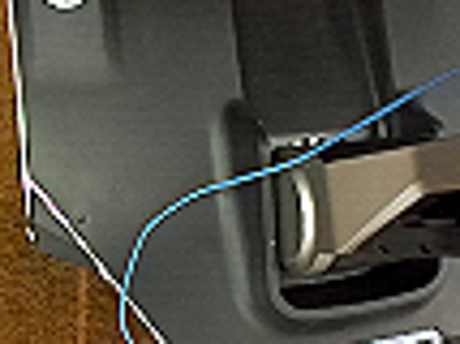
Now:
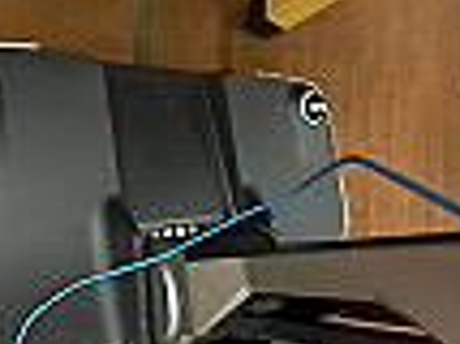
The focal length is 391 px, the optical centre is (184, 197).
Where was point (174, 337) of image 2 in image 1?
[307, 258]
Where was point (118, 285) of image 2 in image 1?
[240, 196]
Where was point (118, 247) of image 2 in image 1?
[240, 157]
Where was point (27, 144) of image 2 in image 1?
[141, 42]
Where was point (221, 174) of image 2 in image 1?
[367, 78]
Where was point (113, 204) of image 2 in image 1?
[235, 110]
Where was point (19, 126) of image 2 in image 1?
[132, 23]
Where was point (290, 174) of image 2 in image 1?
out of view
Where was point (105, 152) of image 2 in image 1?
[225, 50]
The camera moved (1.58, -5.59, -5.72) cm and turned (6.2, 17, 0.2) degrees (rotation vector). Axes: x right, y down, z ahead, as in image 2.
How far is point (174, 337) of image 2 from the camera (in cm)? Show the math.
Match in image 1: (307, 258)
Lens distortion: small
Corrected for the turn = (307, 258) rotated by (-6.2, -17, -0.2) degrees = (189, 298)
Parallax in y = 298 − 337 = -39 px
Pixels from centre = 298 − 197 = 101 px
Depth = (focal length × move down − pixels from centre × move ahead) ÷ parallax = (391 × (-5.59) − 101 × (-5.72)) ÷ (-39) = (-2185.69 − (-577.72)) ÷ (-39) = -1607.97 ÷ (-39) = 41.2 cm
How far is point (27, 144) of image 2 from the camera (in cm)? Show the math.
Match in image 1: (141, 42)
Lens distortion: small
Corrected for the turn = (141, 42) rotated by (-6.2, -17, -0.2) degrees = (19, 80)
Parallax in y = 80 − 144 = -64 px
Pixels from centre = 80 − 197 = -117 px
Depth = (focal length × move down − pixels from centre × move ahead) ÷ parallax = (391 × (-5.59) − (-117) × (-5.72)) ÷ (-64) = (-2185.69 − 669.24) ÷ (-64) = -2854.93 ÷ (-64) = 44.6 cm
